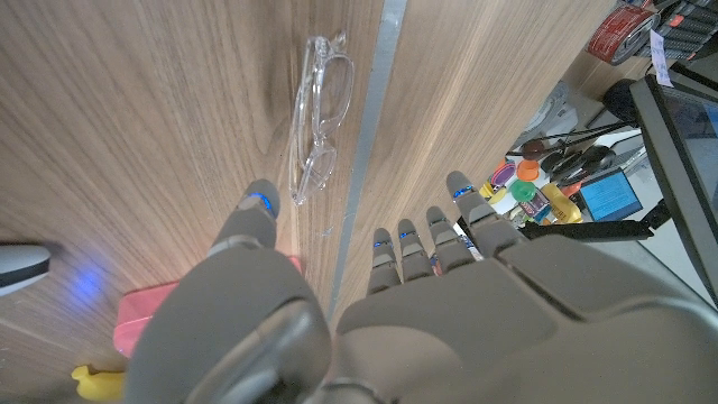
Determine the additional camera distance of the spot at <445, 147> over the spot at <343, 72>. 0.126 m
Work out how far the spot at <625, 145> is from the camera's viewpoint. 1.023 m
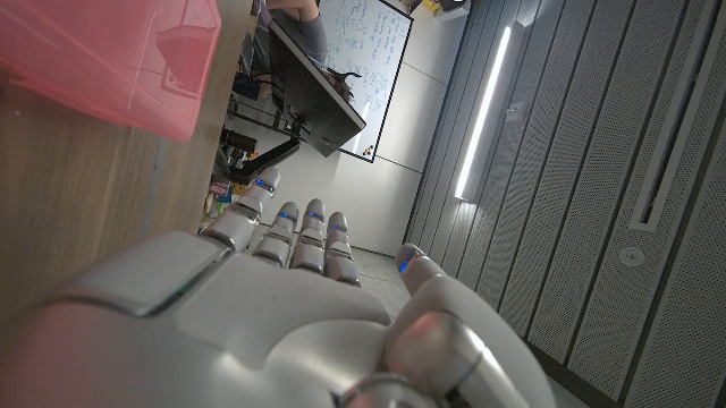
Determine the additional camera distance of the spot at <514, 94> over the spot at <314, 133>. 0.760 m
Work out how far the spot at <221, 43> is from the camera's viewpoint. 0.420 m
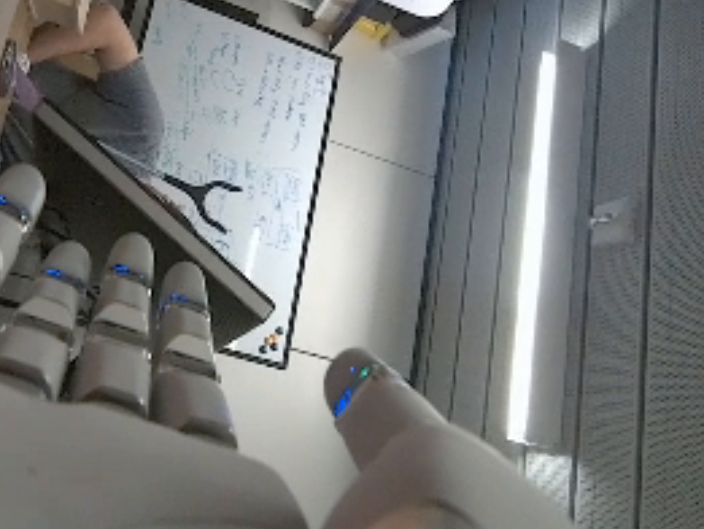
Determine the additional camera distance of the spot at <133, 117> over the spot at <114, 481>. 1.411 m
Work out how far the spot at <338, 484> is from the camera's viewpoint. 2.422 m
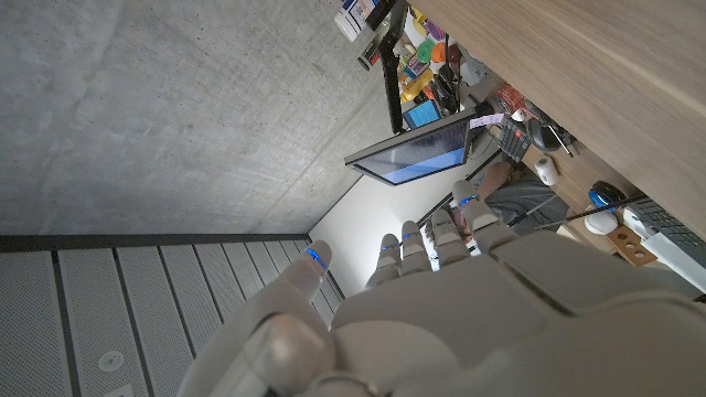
Determine the additional camera distance of the spot at <345, 214> over the spot at <277, 71>. 1.374 m
Work out how far the spot at <164, 81> is from the camera's viewpoint. 0.944 m
